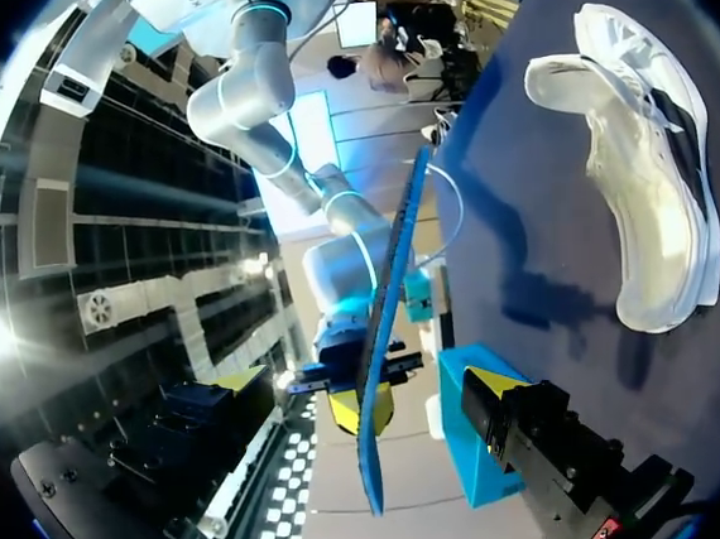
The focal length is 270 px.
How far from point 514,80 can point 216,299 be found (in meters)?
6.110

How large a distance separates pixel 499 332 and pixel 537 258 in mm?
266

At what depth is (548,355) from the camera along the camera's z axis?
36.6 centimetres

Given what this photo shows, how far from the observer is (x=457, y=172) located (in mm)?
709

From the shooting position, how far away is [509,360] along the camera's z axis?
0.527m

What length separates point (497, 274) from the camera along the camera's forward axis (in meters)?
0.570

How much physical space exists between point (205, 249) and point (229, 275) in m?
0.910

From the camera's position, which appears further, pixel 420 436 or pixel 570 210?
pixel 420 436

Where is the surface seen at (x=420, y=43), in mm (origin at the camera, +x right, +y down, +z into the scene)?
(422, -1653, 1392)

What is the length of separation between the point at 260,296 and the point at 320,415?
193.74 inches

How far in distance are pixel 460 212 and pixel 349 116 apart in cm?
159.9

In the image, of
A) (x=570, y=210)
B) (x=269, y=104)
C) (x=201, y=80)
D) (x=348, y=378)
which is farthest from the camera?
(x=201, y=80)

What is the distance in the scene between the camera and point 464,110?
0.546m

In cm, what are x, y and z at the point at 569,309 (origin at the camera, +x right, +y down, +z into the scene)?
(31.2, 6.1, 30.7)

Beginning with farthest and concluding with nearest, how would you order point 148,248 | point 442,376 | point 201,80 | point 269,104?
point 201,80 → point 148,248 → point 442,376 → point 269,104

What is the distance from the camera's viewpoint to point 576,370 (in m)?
0.282

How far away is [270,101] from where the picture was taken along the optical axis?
0.338m

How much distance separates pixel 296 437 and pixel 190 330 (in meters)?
3.900

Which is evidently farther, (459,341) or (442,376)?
(459,341)

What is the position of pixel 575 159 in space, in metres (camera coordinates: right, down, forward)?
(0.277, -0.143, 0.239)

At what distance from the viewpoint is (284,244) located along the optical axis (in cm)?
242.2

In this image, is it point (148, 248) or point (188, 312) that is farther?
point (188, 312)

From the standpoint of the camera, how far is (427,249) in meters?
2.326
